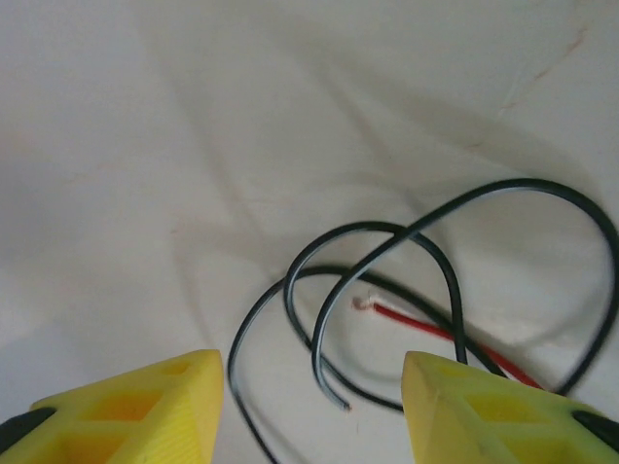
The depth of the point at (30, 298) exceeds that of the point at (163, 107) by 72 millimetres.
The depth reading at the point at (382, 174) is 118 millimetres.
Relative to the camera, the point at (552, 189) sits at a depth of 102 millimetres.
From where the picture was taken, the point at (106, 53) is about 139 millimetres away.
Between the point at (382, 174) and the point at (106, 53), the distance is 110 millimetres.
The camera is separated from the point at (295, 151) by 125 millimetres.
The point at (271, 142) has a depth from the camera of 127 millimetres.
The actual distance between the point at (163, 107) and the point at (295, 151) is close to 53 millimetres.
